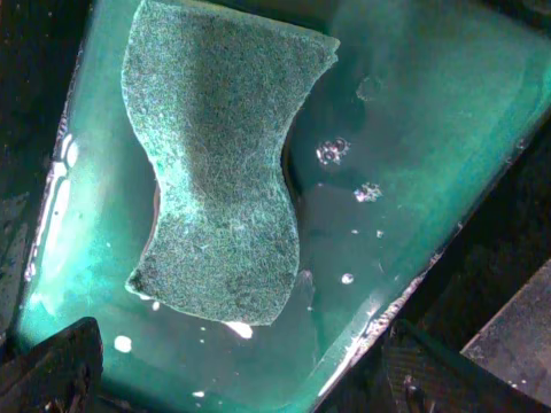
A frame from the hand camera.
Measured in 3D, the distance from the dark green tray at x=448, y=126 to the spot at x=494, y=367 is 0.128 meters.
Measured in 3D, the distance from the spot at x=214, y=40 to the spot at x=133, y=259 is 0.111 meters.
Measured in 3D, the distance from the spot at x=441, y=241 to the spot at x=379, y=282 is 0.033 meters.
